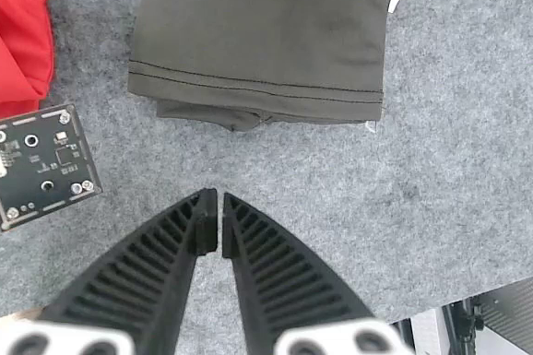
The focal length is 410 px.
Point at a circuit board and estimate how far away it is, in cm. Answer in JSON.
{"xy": [30, 166], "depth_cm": 15.3}
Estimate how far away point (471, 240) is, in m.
0.334
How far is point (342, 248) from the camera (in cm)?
31.2
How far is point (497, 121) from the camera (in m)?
0.324
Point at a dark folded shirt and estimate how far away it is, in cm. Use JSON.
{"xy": [266, 5], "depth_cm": 25.3}
